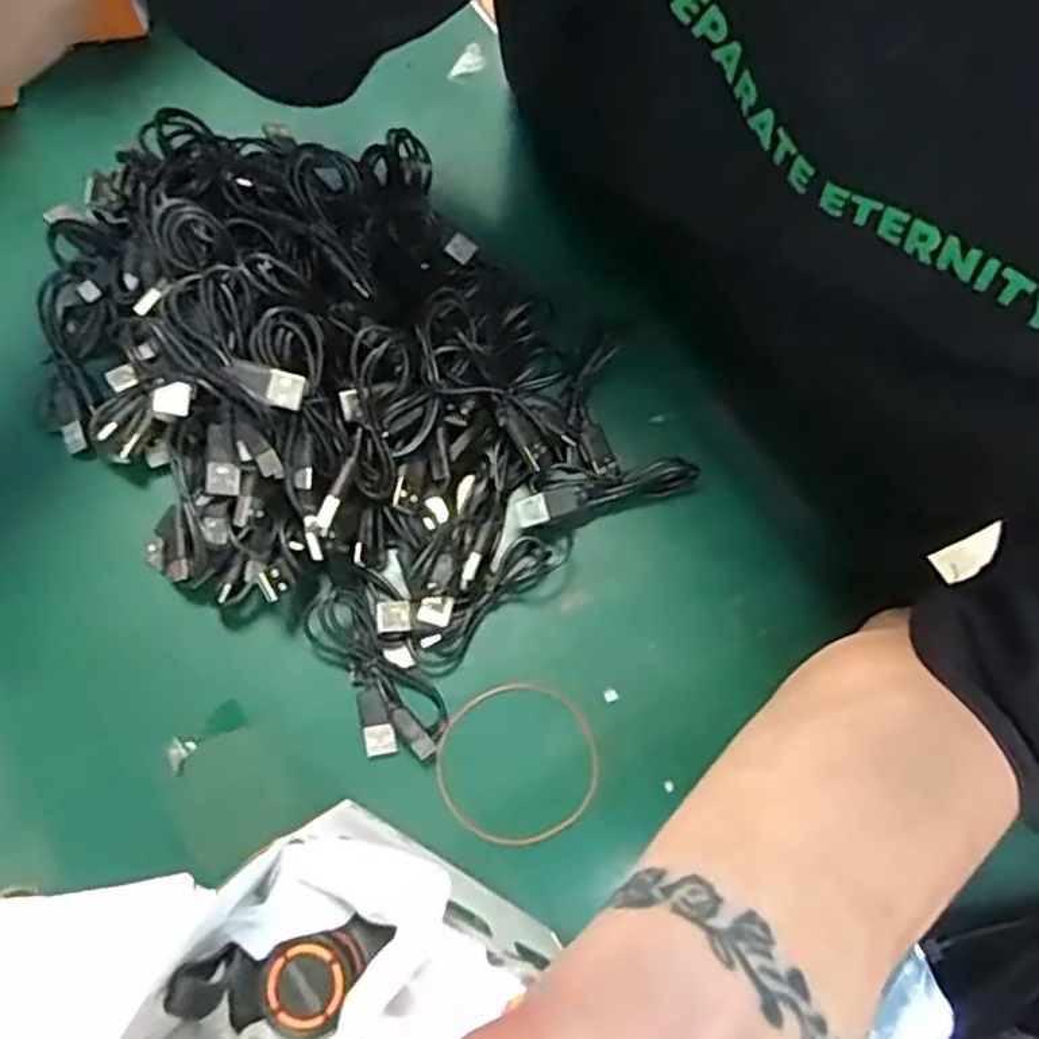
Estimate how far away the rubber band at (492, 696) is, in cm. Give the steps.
Edges: (517, 682), (517, 849)
True size ~ 6.9 cm
Apparent size = 849 - 682 = 167 px
Focal length ~ 840 px
Depth = focal length * true size / apparent size = 840 * 6.9 / 167 = 34.7 cm
